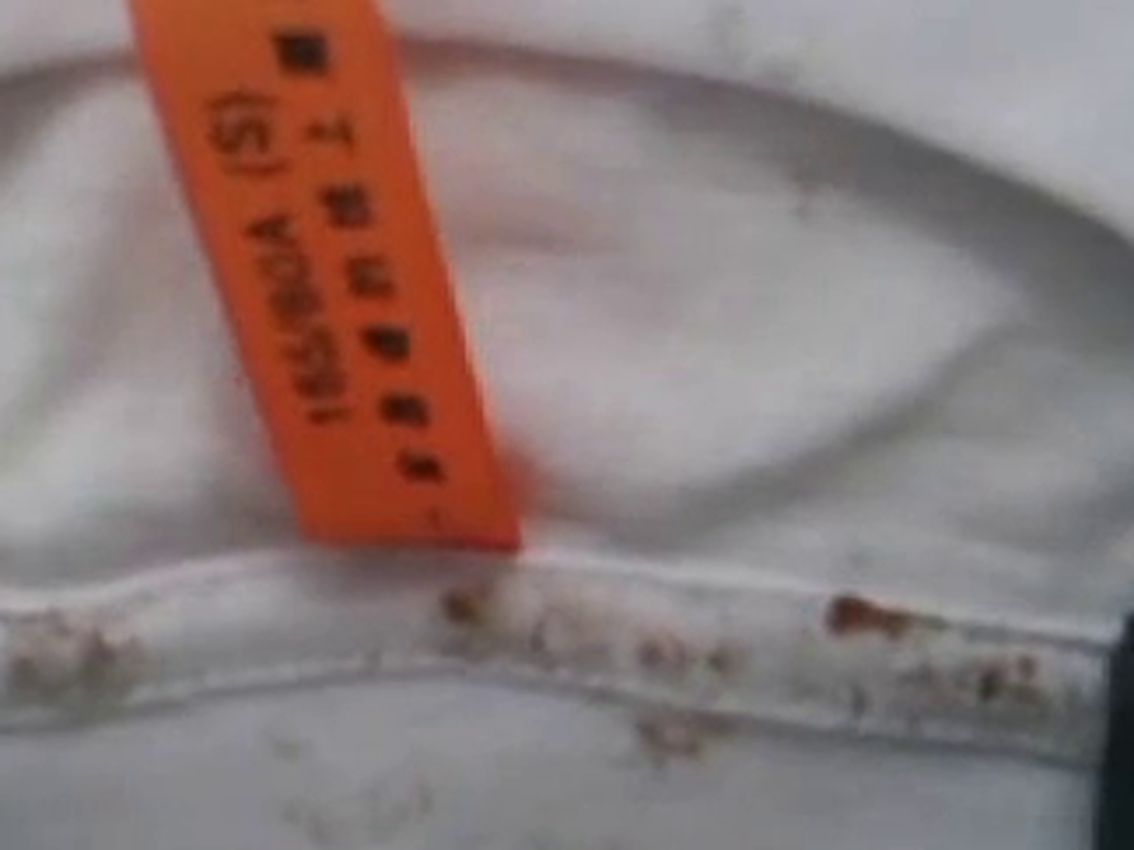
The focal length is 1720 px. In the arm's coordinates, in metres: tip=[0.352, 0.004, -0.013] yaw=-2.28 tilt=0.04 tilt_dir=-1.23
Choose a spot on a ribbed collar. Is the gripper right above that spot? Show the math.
Ribbed collar: at (449, 732)
Going straight down, the gripper lands at: (426, 747)
Error right in the picture ~ 0.001 m
Error up in the picture ~ 0.001 m
Picture right, in the arm's axes = (cos(yaw), sin(yaw)) = (cos(-2.28), sin(-2.28)) = (-0.651, -0.759)
Picture up, in the arm's axes = (-sin(yaw), cos(yaw)) = (0.759, -0.651)
Move = error right * picture right + error up * picture up = 0.001 * (-0.651, -0.759) + 0.001 * (0.759, -0.651) = (0.000, -0.001) m
Goal = tip + move = (0.352, 0.004) + (0.000, -0.001) = (0.352, 0.003) m
Length of the move = sqrt(0.000**2 + (-0.001)**2) = 0.001 m
Lined up (within 0.02 m)? 0.001 < 0.02, so yes
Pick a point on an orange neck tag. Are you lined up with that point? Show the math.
Orange neck tag: at (316, 183)
Going straight down, the gripper lands at: (426, 747)
Error right in the picture ~ -0.007 m
Error up in the picture ~ 0.044 m
Picture right, in the arm's axes = (cos(yaw), sin(yaw)) = (cos(-2.28), sin(-2.28)) = (-0.651, -0.759)
Picture up, in the arm's axes = (-sin(yaw), cos(yaw)) = (0.759, -0.651)
Move = error right * picture right + error up * picture up = -0.007 * (-0.651, -0.759) + 0.044 * (0.759, -0.651) = (0.038, -0.023) m
Goal = tip + move = (0.352, 0.004) + (0.038, -0.023) = (0.390, -0.019) m
Length of the move = sqrt(0.038**2 + (-0.023)**2) = 0.044 m
Lined up (within 0.02 m)? 0.044 >= 0.02, so no
